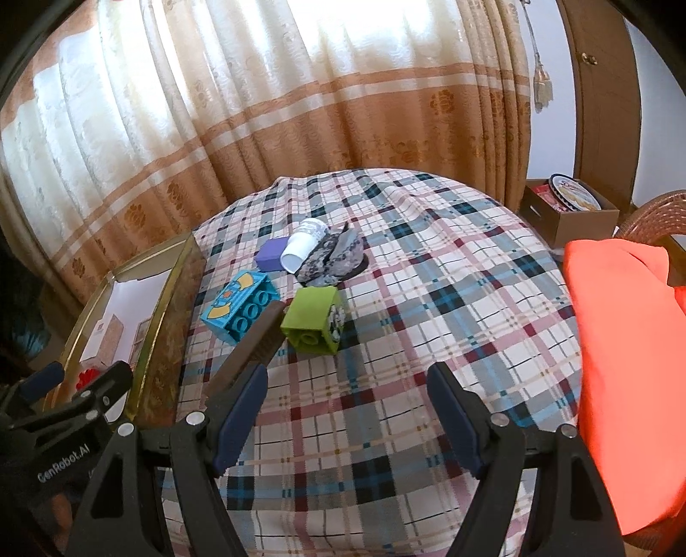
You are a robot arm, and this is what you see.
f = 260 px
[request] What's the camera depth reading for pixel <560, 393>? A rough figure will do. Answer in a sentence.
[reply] The camera is separated from pixel <560, 393> by 106 mm.
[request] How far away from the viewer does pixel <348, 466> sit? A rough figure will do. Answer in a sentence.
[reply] The estimated depth of pixel <348, 466> from the camera is 122 mm.
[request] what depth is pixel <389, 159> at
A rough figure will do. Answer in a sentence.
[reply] By my estimate, pixel <389, 159> is 656 mm from the camera.
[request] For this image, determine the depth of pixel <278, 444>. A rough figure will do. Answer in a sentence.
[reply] In this image, the depth of pixel <278, 444> is roughly 142 mm.
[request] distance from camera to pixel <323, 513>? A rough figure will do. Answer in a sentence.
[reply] The camera sees pixel <323, 513> at a depth of 102 mm.
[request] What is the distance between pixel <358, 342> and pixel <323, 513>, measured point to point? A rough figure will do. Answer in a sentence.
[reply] distance from pixel <358, 342> to pixel <323, 513> is roughly 117 mm
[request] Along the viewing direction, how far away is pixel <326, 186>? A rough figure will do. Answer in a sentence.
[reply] Pixel <326, 186> lies at roughly 395 mm from the camera.
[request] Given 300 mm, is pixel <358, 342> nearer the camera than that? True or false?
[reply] true
